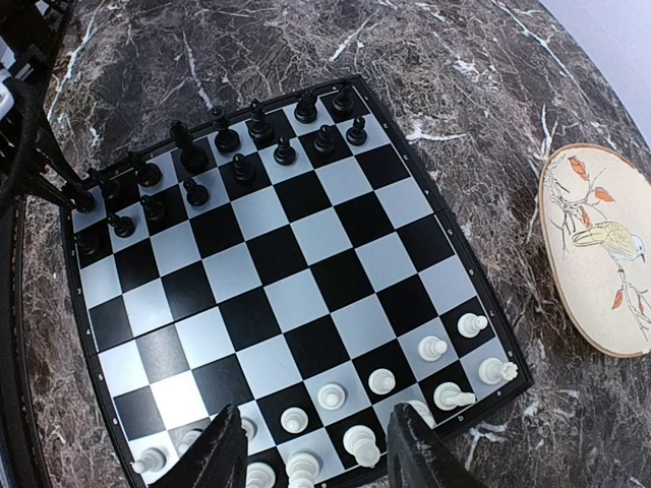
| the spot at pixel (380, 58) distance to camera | 306mm |
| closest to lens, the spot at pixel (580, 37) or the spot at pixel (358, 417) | the spot at pixel (358, 417) |
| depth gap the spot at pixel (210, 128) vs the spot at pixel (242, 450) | 167mm |
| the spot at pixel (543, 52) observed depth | 328mm |
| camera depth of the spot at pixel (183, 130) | 215mm |
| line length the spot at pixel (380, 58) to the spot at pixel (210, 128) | 181mm |
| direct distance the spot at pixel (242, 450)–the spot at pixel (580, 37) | 623mm |
